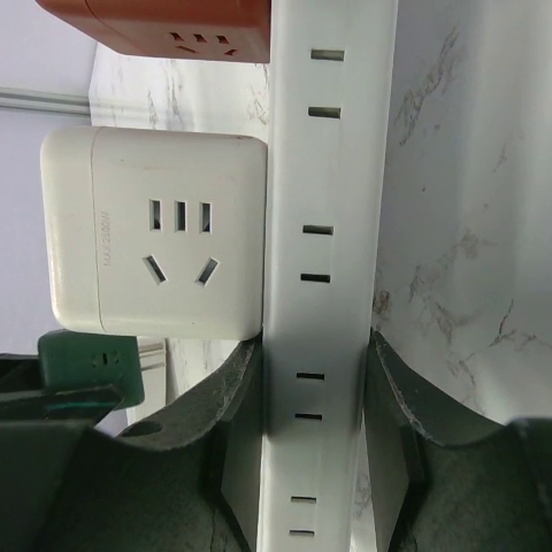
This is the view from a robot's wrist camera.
### Which way would a fan aimed from the long white power strip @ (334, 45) at the white plug push the air, left or right as seen by the camera?
a) left
b) right
a

### If the image were flipped so that up becomes down, which side of the white plug would the long white power strip be on, left or right?
a) left
b) right
b

### If you crop this photo a little at a time from the top edge, which of the long white power strip or the white plug gets cut off first?
a) the long white power strip
b) the white plug
a

